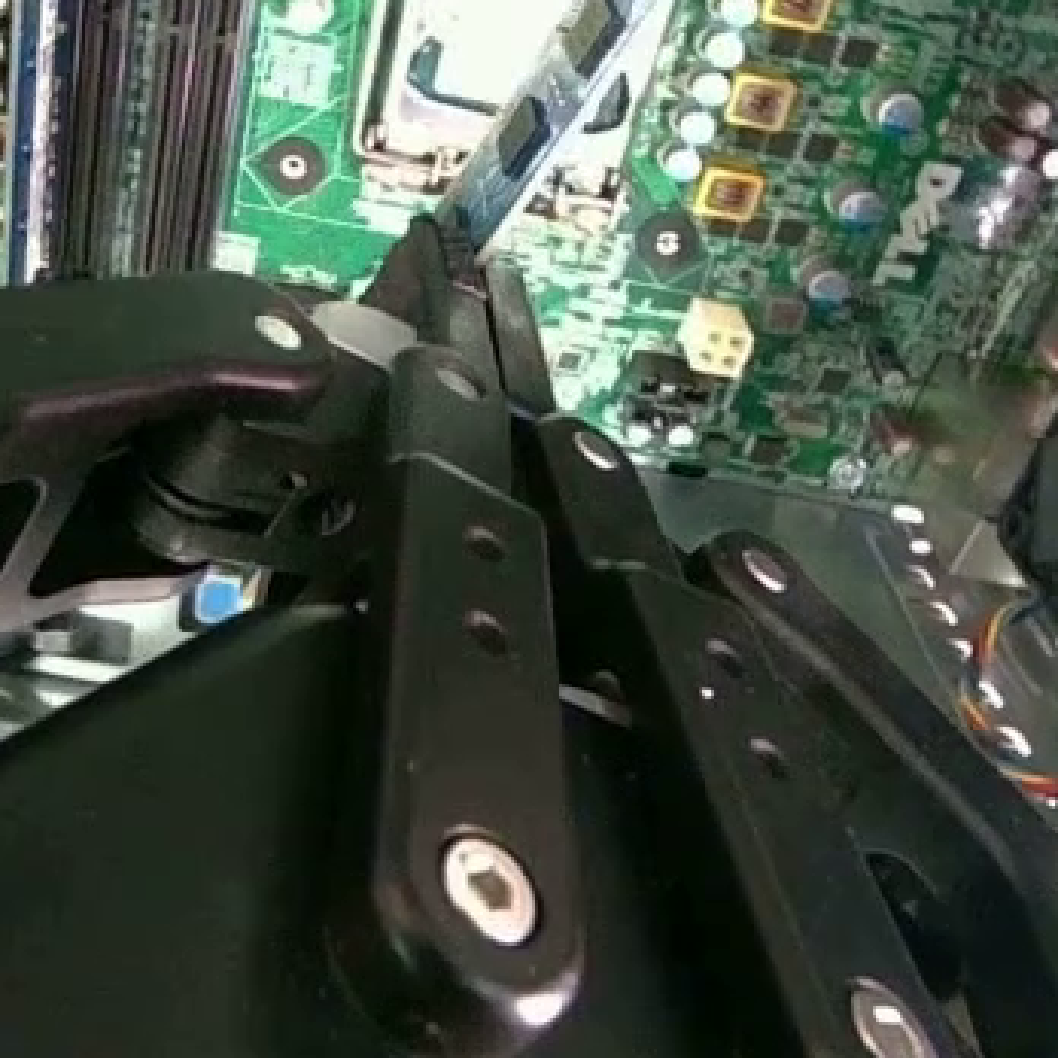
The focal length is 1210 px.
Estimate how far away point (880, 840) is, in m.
0.10
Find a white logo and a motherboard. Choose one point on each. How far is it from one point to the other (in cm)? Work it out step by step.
White logo: pixel (943, 177), depth ≈ 22.8 cm
Motherboard: pixel (834, 244), depth ≈ 23.6 cm
Difference in the image plane ≈ 2.2 cm
Depth difference = 23.6 - 22.8 = 0.8 cm
Straight-line distance = √(difference in the image plane² + depth difference²) = √(2.2² + 0.8²) = 2.3 cm
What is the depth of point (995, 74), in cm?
21.8
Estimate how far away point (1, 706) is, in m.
0.31
